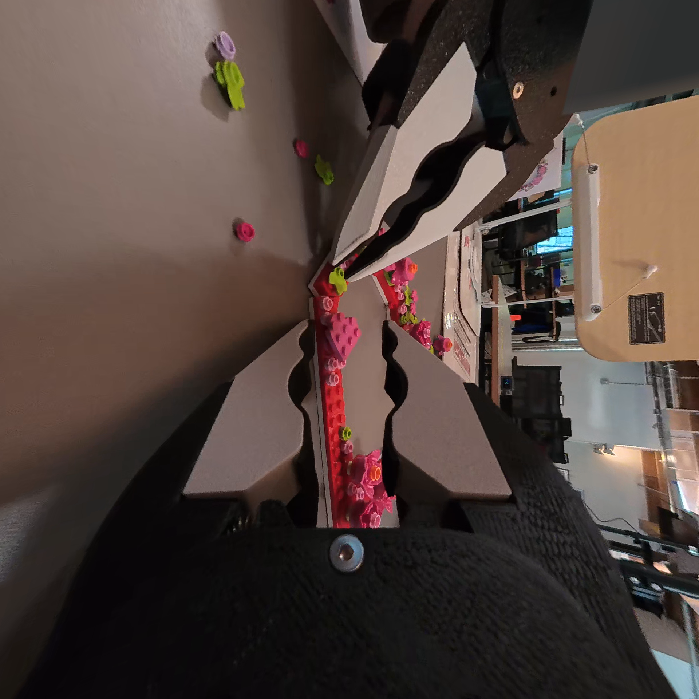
### I want to know how far pixel 674,264 is from the camera.
39.6 centimeters

### Nearer to camera: pixel 500,230, or pixel 505,59?
pixel 505,59

### What's the camera's distance to pixel 114,180?
8.6 centimeters

### What's the distance to pixel 660,142 from the camera position?
39.0 centimeters

### Give me the range from the camera to pixel 8,228.
6.9 centimeters

### How far is pixel 529,508 from me, looking through this camera?
6.0 centimeters

